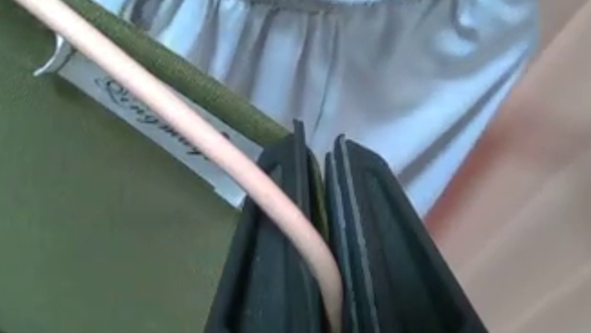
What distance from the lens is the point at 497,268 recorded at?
0.714 metres

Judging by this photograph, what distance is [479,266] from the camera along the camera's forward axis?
2.386 ft

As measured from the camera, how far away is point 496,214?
2.231 ft

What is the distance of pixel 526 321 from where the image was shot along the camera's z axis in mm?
728

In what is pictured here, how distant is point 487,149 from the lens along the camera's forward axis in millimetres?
651

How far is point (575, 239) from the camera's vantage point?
2.109ft

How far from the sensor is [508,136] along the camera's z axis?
62.9cm

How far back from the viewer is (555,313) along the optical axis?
0.701m

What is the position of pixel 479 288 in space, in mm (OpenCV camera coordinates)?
(232, 154, 745)

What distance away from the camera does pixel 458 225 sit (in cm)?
71.6
